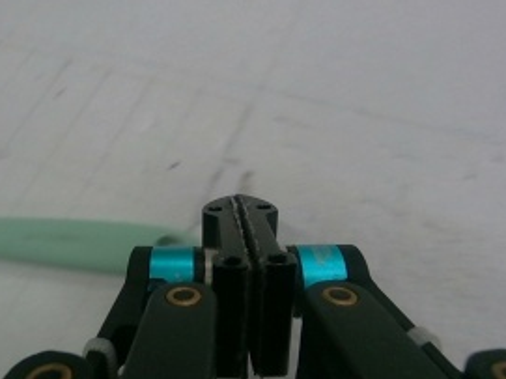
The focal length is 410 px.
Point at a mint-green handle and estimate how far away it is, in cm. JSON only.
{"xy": [71, 243], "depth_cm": 12.6}
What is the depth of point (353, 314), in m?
0.06
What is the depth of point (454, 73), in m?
0.14
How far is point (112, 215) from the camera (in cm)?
12.8
